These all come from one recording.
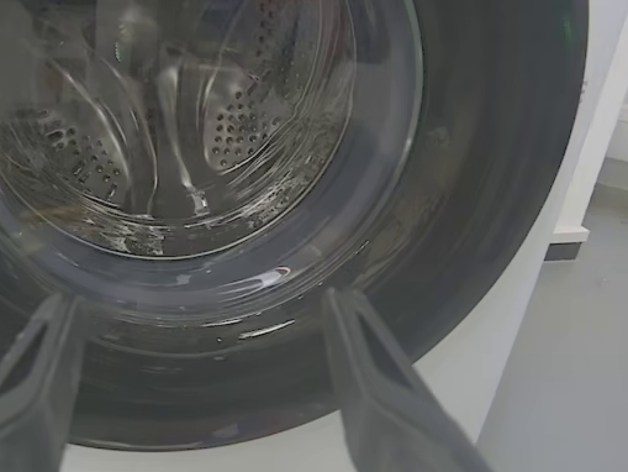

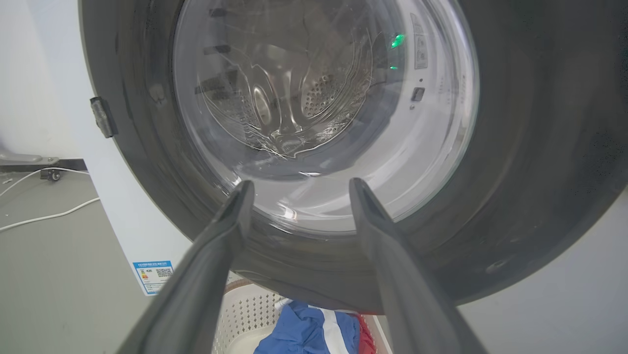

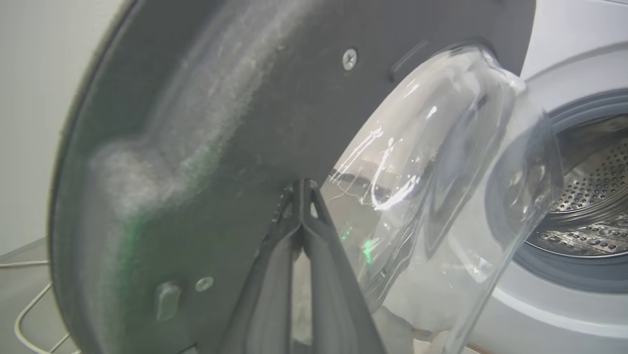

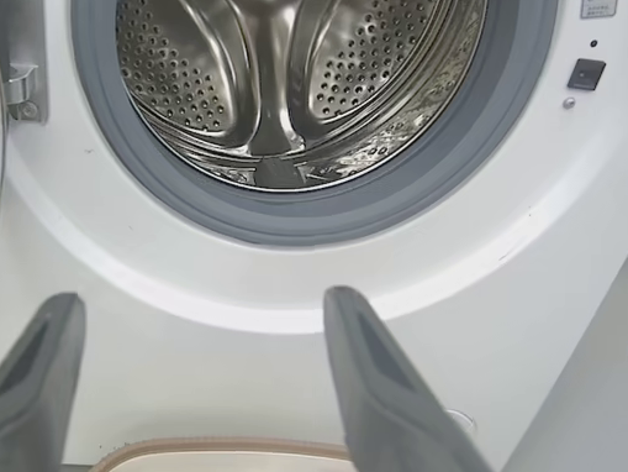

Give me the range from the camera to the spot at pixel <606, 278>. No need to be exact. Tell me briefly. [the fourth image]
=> Maybe 567 millimeters.
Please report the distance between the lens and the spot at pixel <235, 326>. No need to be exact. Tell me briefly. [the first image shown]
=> Depth: 453 millimeters.
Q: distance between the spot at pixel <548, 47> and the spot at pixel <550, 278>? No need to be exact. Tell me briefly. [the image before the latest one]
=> It comes to 392 millimeters.
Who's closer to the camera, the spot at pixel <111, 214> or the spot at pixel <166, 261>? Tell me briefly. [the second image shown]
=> Closer: the spot at pixel <111, 214>
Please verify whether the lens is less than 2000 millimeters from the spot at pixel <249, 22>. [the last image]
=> yes
